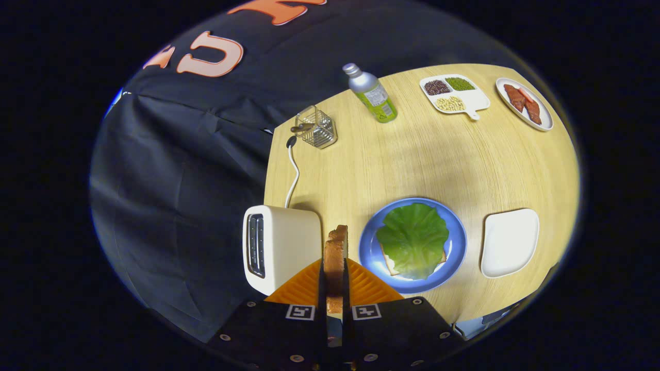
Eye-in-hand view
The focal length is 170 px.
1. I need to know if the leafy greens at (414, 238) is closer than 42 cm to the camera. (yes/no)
Yes.
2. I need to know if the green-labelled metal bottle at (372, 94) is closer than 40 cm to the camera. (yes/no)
Yes.
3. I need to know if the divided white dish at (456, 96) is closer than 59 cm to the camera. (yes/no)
Yes.
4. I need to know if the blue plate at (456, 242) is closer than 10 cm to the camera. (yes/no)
No.
